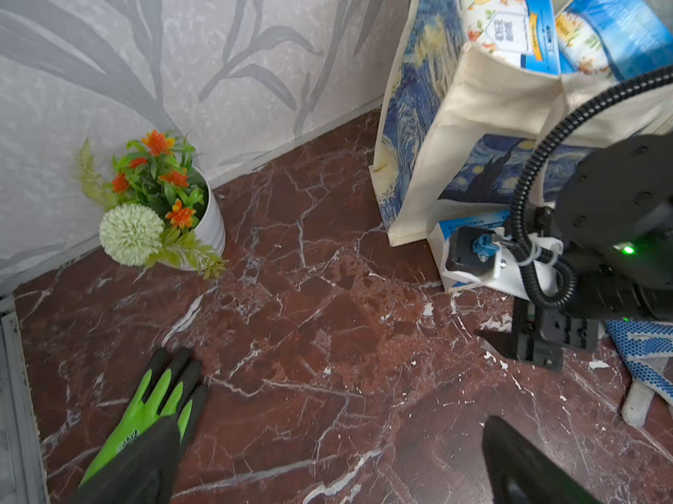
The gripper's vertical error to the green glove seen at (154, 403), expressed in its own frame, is 23.9 centimetres down.
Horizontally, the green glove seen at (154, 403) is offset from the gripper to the left.
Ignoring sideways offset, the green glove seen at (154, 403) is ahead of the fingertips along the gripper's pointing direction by 20.8 centimetres.
